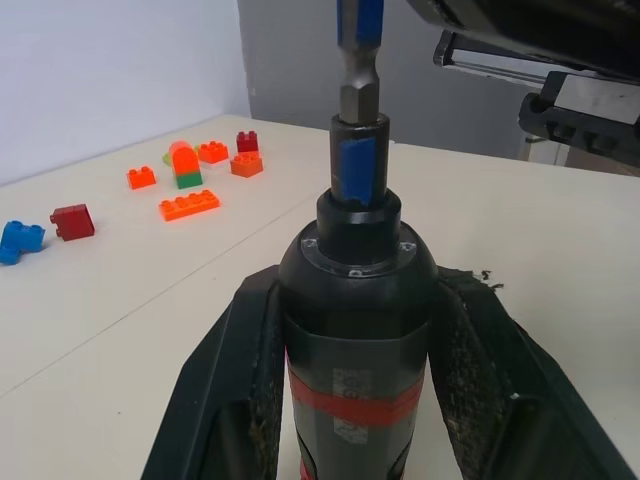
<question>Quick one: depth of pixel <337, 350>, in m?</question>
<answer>About 0.076 meters</answer>
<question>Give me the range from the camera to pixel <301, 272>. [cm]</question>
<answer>About 7.6 centimeters</answer>
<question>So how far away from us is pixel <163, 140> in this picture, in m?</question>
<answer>About 0.690 meters</answer>
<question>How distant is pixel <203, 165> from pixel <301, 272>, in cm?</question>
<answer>About 52.8 centimeters</answer>
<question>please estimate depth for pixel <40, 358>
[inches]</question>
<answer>About 10.1 inches</answer>
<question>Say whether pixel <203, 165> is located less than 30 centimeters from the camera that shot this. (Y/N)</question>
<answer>N</answer>
